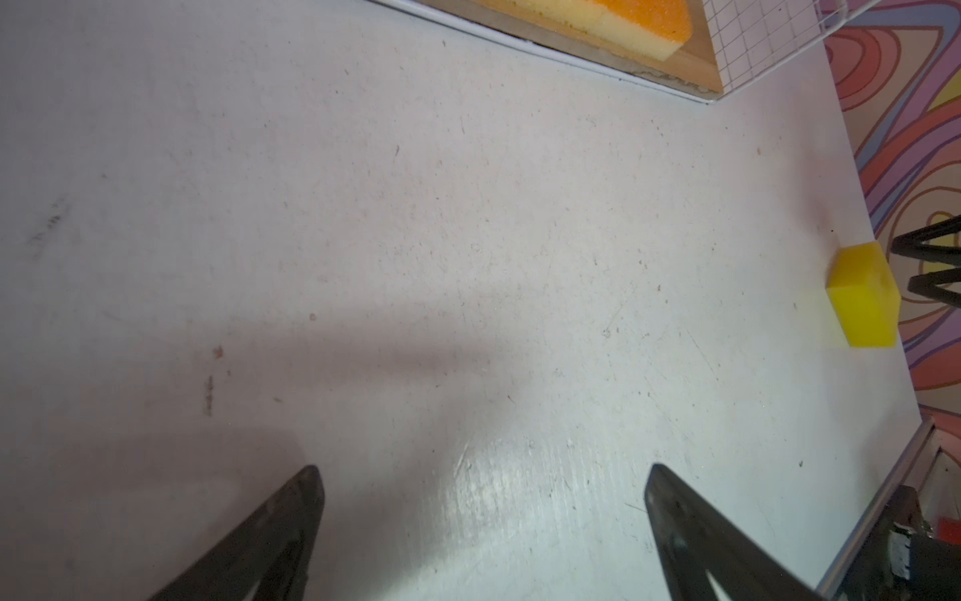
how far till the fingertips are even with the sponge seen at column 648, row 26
Looks like 16.6 centimeters.
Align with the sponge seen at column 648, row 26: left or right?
Hmm, right.
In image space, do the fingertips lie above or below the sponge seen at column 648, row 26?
The fingertips appear below the sponge seen at column 648, row 26 in the picture.
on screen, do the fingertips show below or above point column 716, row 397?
The fingertips appear below point column 716, row 397 in the picture.
